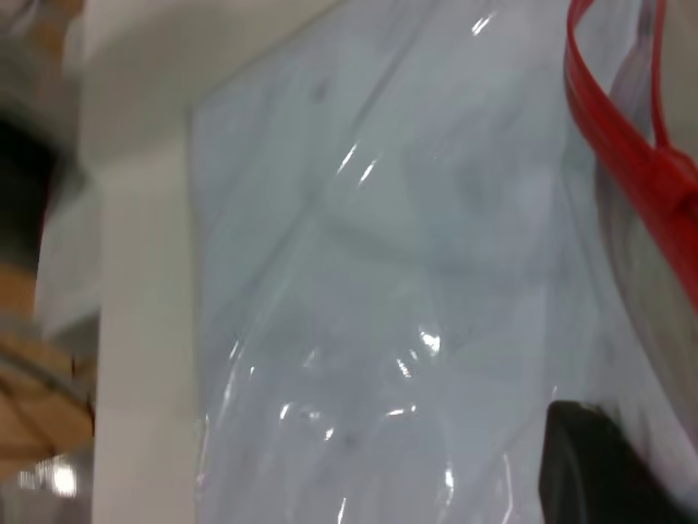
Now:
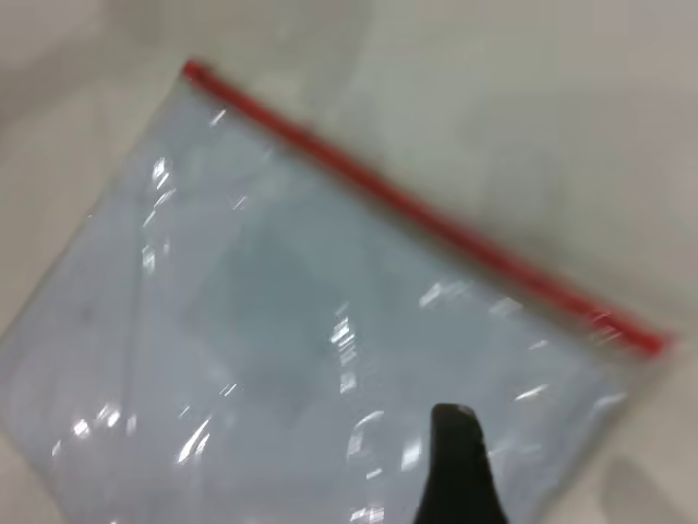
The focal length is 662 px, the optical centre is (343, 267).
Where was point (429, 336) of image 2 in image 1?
out of view
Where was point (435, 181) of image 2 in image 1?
out of view
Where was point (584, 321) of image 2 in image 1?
out of view
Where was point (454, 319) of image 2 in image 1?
out of view
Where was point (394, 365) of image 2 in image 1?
out of view
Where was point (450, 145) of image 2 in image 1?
out of view
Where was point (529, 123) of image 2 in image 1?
out of view
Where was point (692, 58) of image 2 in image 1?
out of view
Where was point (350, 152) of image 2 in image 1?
out of view
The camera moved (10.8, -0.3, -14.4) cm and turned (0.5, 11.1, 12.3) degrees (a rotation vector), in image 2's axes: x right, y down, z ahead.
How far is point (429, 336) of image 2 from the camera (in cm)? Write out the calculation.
Match in image 1: out of view, so can't triangulate
Depth ≈ 28.7 cm
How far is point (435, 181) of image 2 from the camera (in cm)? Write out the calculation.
Match in image 1: out of view, so can't triangulate
Depth ≈ 30.6 cm
